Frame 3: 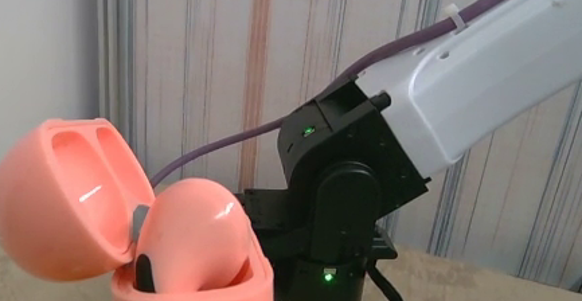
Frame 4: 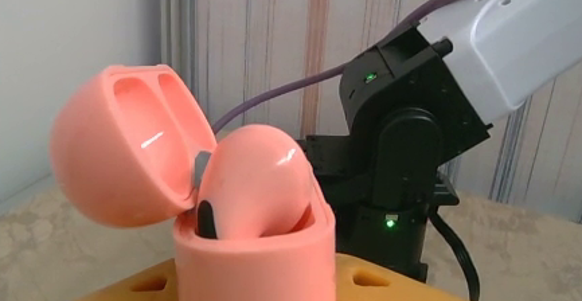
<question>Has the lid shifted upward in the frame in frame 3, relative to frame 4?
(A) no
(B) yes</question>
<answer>A</answer>
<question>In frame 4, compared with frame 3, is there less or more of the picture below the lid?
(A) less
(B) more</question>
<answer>B</answer>
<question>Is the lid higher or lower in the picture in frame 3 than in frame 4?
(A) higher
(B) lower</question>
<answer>B</answer>
